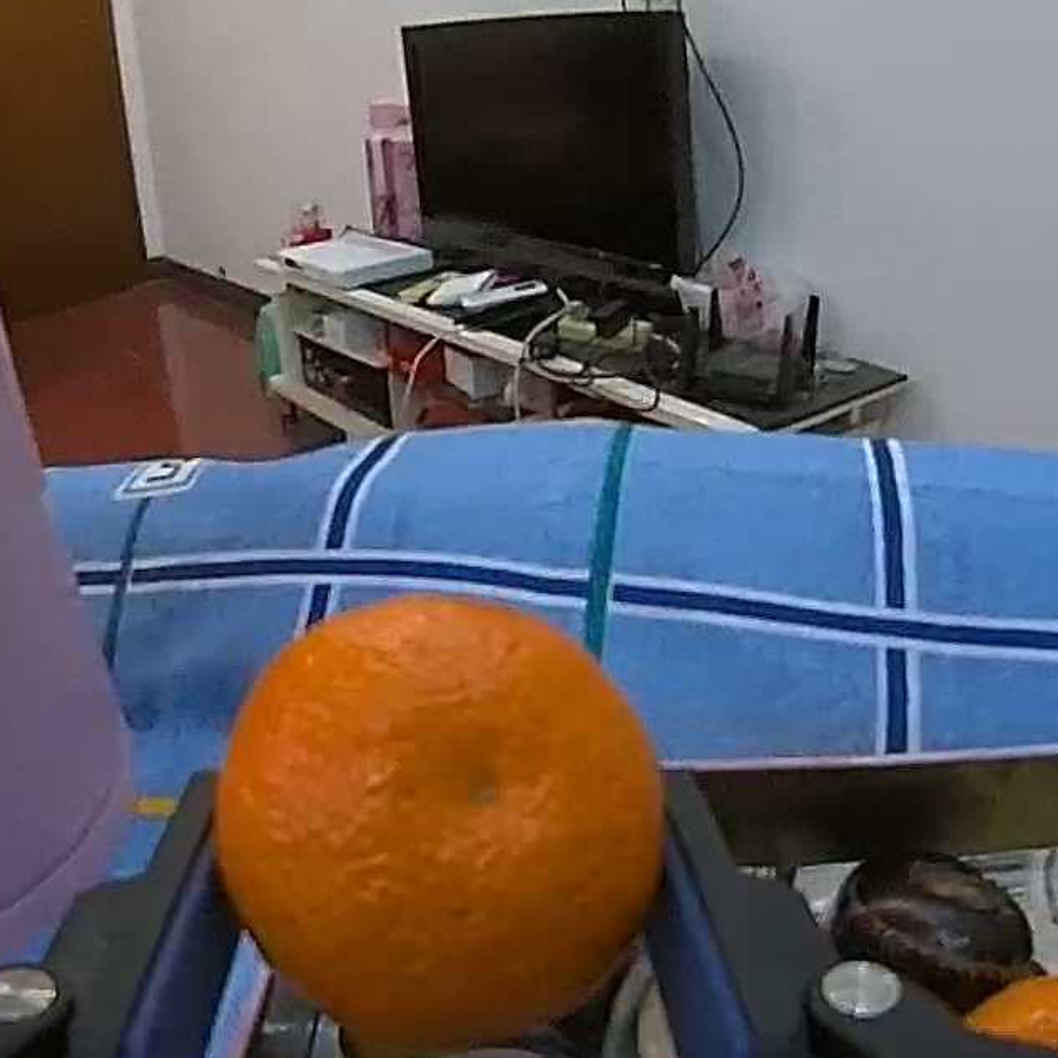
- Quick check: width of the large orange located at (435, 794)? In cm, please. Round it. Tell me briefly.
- Probably around 4 centimeters.
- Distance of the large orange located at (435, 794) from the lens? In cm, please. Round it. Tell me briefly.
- I'd say 9 centimeters.
